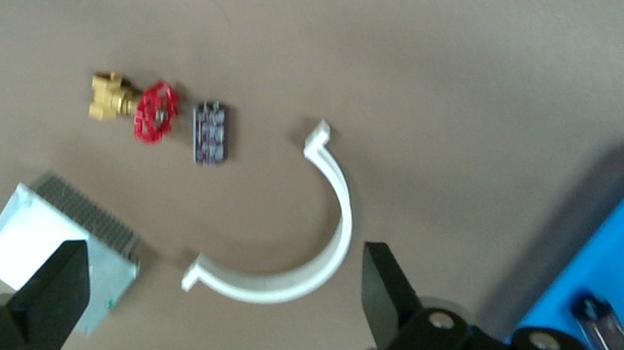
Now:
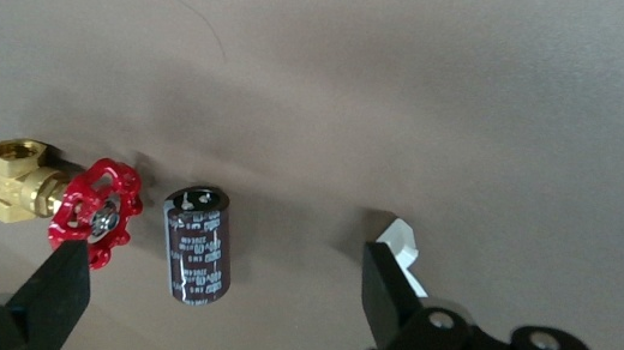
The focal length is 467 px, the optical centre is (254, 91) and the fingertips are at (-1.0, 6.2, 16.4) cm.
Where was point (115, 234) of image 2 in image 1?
[165, 125]
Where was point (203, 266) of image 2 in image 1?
[214, 144]
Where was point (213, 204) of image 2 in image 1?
[220, 109]
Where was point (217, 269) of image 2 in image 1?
[221, 146]
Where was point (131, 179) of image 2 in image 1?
[174, 94]
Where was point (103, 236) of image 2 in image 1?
[158, 125]
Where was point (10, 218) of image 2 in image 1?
[104, 115]
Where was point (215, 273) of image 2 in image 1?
[220, 148]
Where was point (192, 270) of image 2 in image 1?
[207, 145]
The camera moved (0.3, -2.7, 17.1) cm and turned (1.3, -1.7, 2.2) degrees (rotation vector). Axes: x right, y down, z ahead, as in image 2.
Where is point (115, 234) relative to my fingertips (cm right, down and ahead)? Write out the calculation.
Match in image 1: (165, 125)
Lens distortion: small
Without the rotation = (165, 125) rotated by (-1.3, 1.7, -2.2) degrees = (181, 139)
Disparity in y = 139 - 234 = -95 px
Pixels from centre = 139 - 91 = 48 px
Depth = (focal length * move down - pixels from centre * move ahead) / disparity = (467 * (-2.7) - 48 * 17.1) / (-95) = (-1260.9 - 820.8) / (-95) = -2081.7 / (-95) = 21.9 cm
Right of the camera = (x - centre x) * depth / focal length = (115 - 254) * 21.9 / 467 = -6.5 cm
Down from the camera = (y - centre y) * depth / focal length = (234 - 91) * 21.9 / 467 = 6.7 cm
Offset = (right, down, depth) - fingertips = (-6.5, 6.7, 21.9) - (-1.0, 6.2, 16.4) = (-5.5, 0.5, 5.5) cm
Between the fingers? no
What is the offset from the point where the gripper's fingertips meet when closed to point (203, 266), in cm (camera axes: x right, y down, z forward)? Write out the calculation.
Match in image 1: (214, 144)
Lens distortion: small
Without the rotation = (214, 144) rotated by (-1.3, 1.7, -2.2) degrees = (230, 156)
Disparity in y = 156 - 266 = -110 px
Pixels from centre = 156 - 91 = 65 px
Depth = (focal length * move down - pixels from centre * move ahead) / disparity = (467 * (-2.7) - 65 * 17.1) / (-110) = (-1260.9 - 1111.5) / (-110) = -2372.4 / (-110) = 21.6 cm
Right of the camera = (x - centre x) * depth / focal length = (203 - 254) * 21.6 / 467 = -2.4 cm
Down from the camera = (y - centre y) * depth / focal length = (266 - 91) * 21.6 / 467 = 8.1 cm
Offset = (right, down, depth) - fingertips = (-2.4, 8.1, 21.6) - (-1.0, 6.2, 16.4) = (-1.4, 1.9, 5.2) cm
Between the fingers? no
